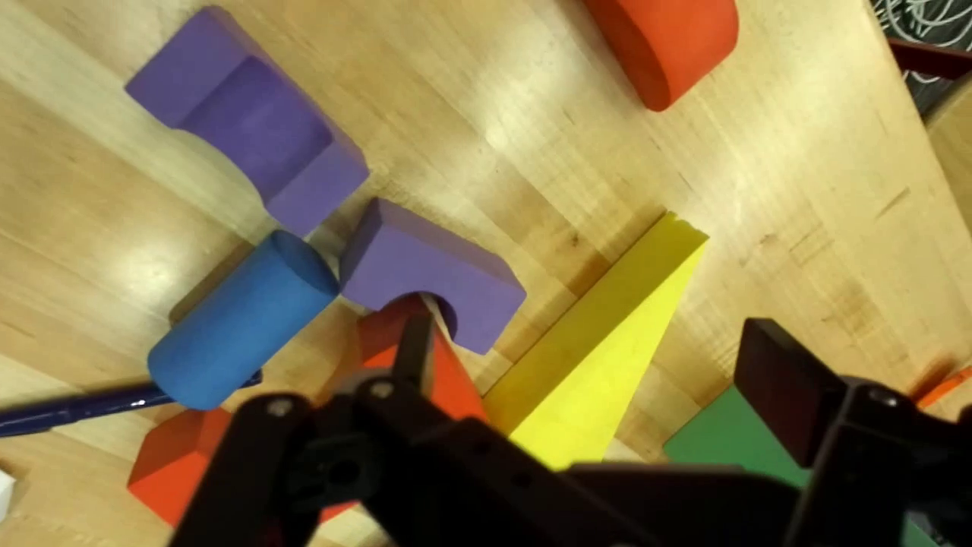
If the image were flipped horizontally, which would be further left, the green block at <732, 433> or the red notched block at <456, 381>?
The green block
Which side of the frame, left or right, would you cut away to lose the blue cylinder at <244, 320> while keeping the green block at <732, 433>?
Left
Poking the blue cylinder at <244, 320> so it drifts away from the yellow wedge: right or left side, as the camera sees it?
Right
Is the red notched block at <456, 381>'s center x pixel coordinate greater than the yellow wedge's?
No
